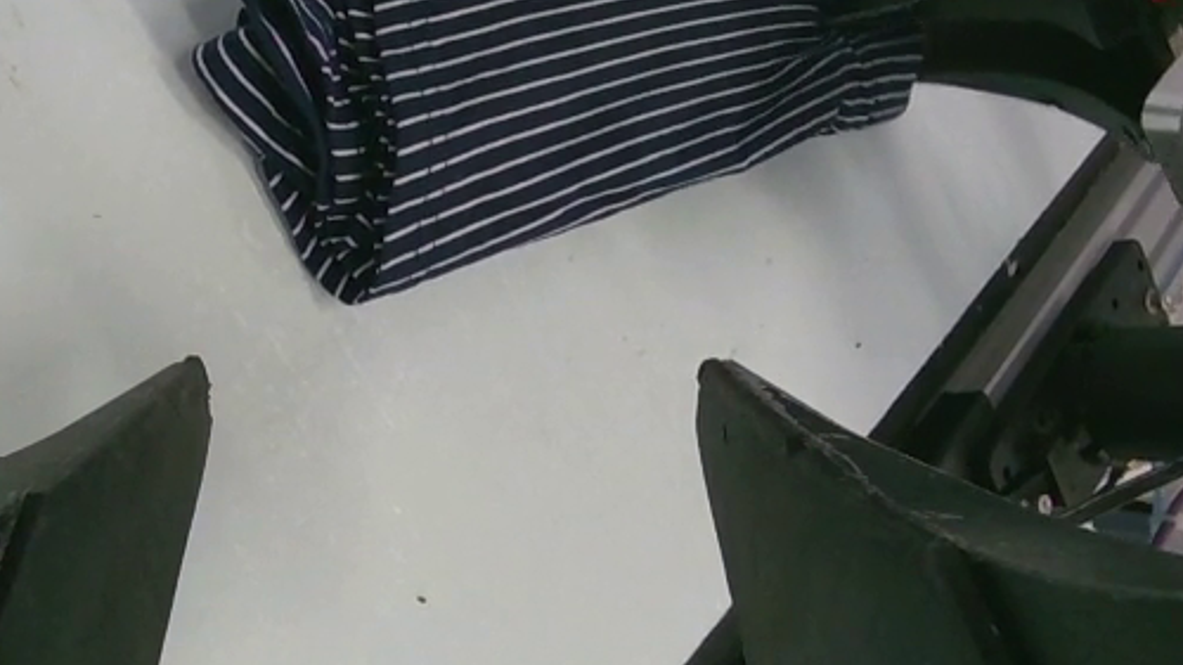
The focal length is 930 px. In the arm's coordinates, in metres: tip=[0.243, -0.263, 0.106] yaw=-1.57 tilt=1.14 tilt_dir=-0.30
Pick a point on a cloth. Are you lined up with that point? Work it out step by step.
Cloth: at (469, 79)
Going straight down, the gripper lands at: (247, 402)
Error right in the picture ≈ 0.053 m
Error up in the picture ≈ 0.087 m
Picture right, in the arm's axes = (cos(yaw), sin(yaw)) = (cos(-1.57), sin(-1.57)) = (0.001, -1.000)
Picture up, in the arm's axes = (-sin(yaw), cos(yaw)) = (1.000, 0.001)
Move = error right × picture right + error up × picture up = 0.053 × (0.001, -1.000) + 0.087 × (1.000, 0.001) = (0.087, -0.053) m
New position = tip + move = (0.243, -0.263) + (0.087, -0.053) = (0.330, -0.316) m
Distance to move = √(0.087² + (-0.053)²) = 0.102 m
Lined up (within 0.02 m)? 0.102 ≥ 0.02, so no
